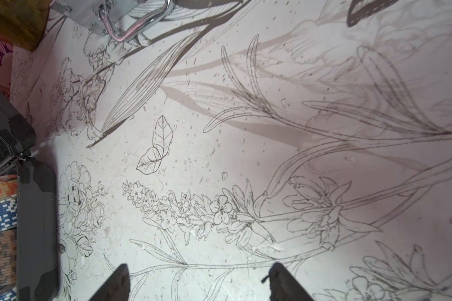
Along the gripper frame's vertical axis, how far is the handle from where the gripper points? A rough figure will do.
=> up 10 centimetres
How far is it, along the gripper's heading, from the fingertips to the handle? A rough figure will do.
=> 23 centimetres
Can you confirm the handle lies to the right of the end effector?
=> no
